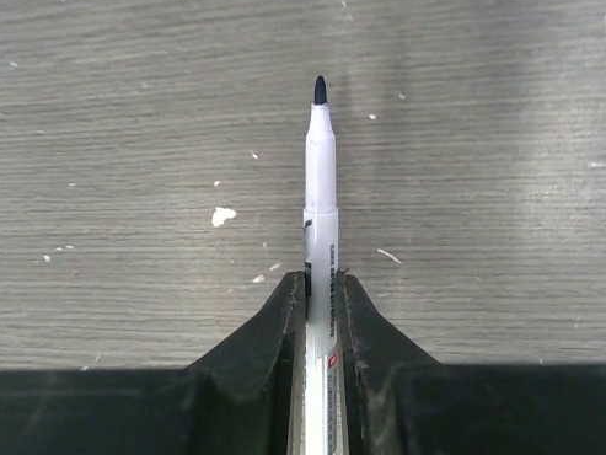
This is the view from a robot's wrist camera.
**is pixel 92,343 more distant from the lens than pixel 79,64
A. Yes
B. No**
A

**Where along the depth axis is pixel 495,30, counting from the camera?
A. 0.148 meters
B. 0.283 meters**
A

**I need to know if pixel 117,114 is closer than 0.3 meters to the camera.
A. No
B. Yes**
B

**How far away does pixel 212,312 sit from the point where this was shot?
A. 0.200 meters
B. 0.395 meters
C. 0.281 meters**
A

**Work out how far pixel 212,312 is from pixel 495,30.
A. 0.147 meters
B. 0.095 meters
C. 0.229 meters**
A

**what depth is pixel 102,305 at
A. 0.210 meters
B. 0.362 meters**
A

